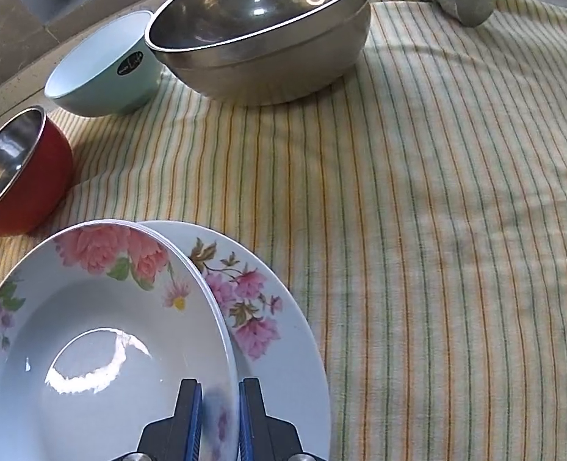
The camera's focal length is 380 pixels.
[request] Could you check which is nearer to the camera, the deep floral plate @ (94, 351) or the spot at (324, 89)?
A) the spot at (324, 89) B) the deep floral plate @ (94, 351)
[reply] B) the deep floral plate @ (94, 351)
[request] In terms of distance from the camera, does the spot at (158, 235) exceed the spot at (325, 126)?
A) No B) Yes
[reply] A) No
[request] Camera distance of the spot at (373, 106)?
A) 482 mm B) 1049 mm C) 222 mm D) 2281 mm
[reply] C) 222 mm
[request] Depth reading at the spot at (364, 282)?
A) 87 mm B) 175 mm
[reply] B) 175 mm
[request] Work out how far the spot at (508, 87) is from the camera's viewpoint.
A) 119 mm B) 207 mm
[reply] B) 207 mm
